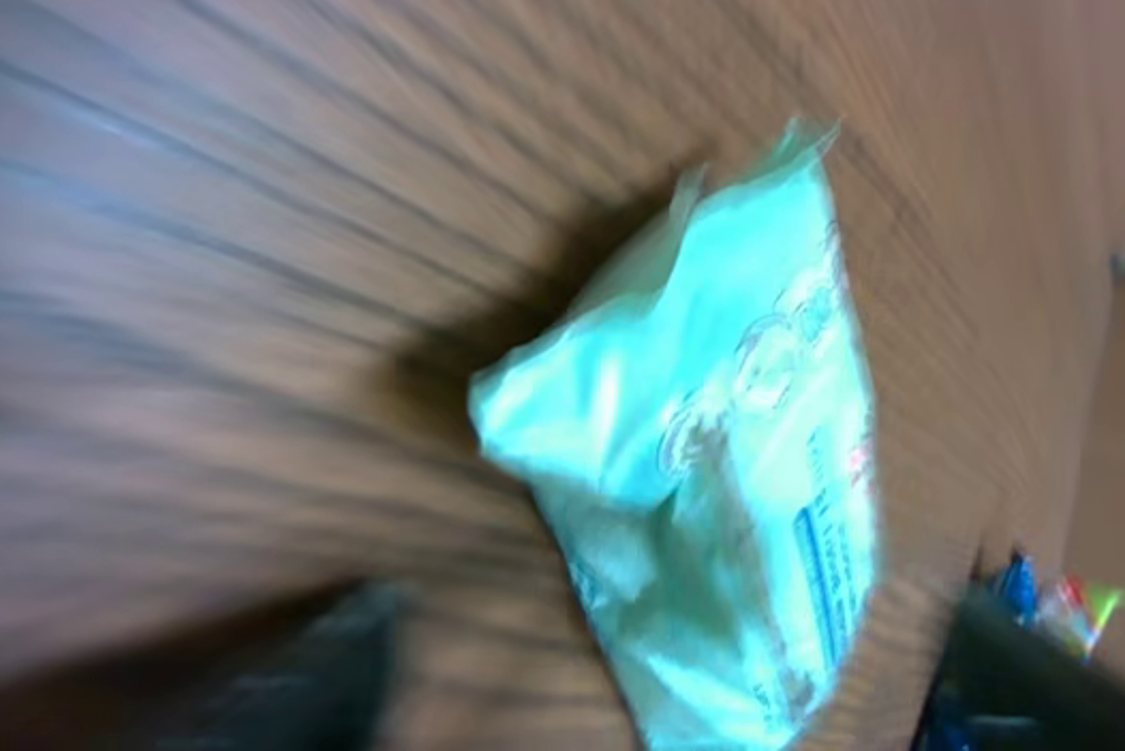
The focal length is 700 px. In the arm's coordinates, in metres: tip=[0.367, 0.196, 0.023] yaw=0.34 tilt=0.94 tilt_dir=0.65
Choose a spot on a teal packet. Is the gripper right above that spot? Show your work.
Teal packet: pixel (676, 418)
Where the gripper would land: (502, 549)
Offset right in the image: about 0.005 m
Offset up in the image: about 0.027 m
Image right, in the arm's axes = (cos(yaw), sin(yaw)) = (cos(0.34), sin(0.34)) = (0.943, 0.333)
Image up, in the arm's axes = (-sin(yaw), cos(yaw)) = (-0.333, 0.943)
Move = offset right * image right + offset up * image up = 0.005 * (0.943, 0.333) + 0.027 * (-0.333, 0.943) = (-0.004, 0.027) m
Target = tip + move = (0.367, 0.196) + (-0.004, 0.027) = (0.363, 0.223) m
Distance to move = sqrt((-0.004)^2 + 0.027^2) = 0.027 m
Lined up (within 0.02 m)? 0.027 >= 0.02, so no
